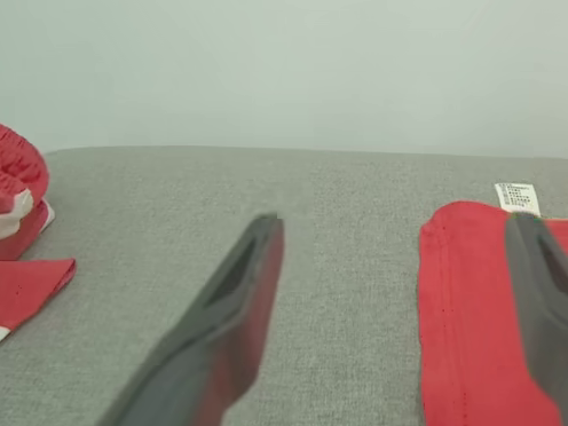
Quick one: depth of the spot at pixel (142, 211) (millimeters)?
381 millimeters
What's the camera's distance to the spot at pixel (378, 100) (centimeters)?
59.7 centimeters
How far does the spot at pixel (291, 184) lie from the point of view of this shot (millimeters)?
398 millimeters
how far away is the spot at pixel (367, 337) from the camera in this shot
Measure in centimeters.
25.8 centimeters
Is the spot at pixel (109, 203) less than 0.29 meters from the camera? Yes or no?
no
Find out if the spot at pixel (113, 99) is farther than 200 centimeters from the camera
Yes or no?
no
